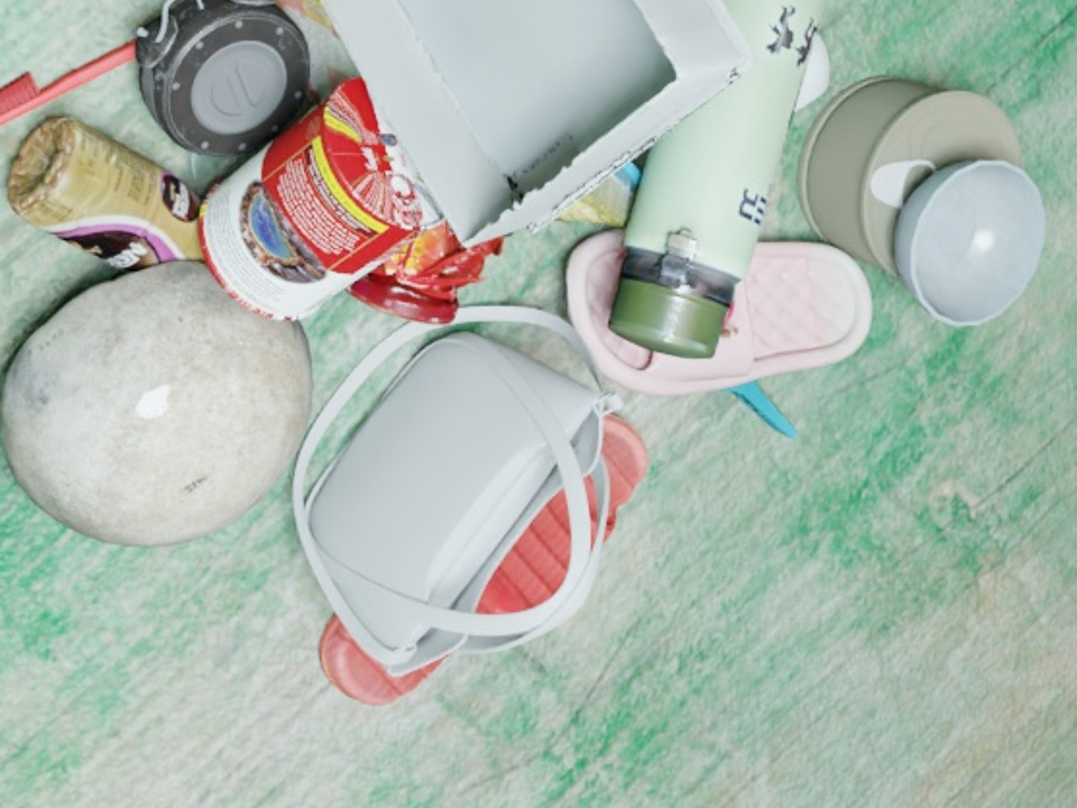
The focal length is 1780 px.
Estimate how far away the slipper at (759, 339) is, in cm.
111.5
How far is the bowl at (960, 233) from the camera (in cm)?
111.5
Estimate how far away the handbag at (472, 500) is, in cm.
98.8
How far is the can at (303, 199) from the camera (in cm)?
92.5
